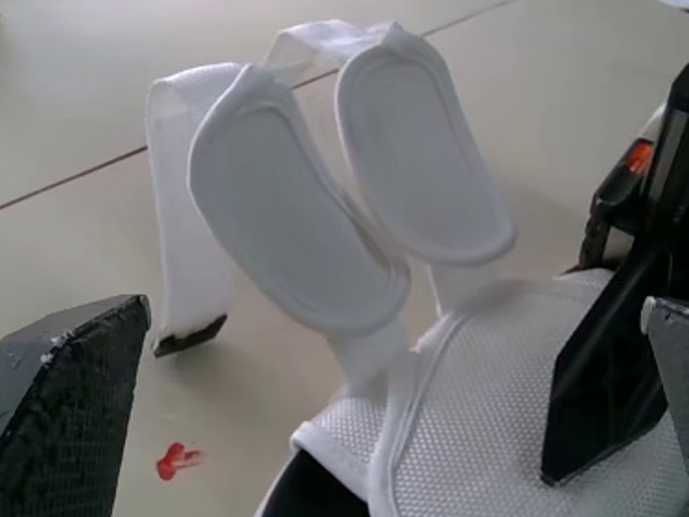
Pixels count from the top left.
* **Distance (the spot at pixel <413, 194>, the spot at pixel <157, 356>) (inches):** 4.3
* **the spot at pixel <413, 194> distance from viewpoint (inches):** 8.0
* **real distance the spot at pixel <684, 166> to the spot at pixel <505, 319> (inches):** 2.5
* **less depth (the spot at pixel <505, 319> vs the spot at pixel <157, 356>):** spot at pixel <505, 319>
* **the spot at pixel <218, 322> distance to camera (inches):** 9.8
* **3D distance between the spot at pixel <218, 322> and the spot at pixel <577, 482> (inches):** 5.1
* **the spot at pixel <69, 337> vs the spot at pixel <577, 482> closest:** spot at pixel <69, 337>
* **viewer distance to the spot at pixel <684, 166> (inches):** 7.1
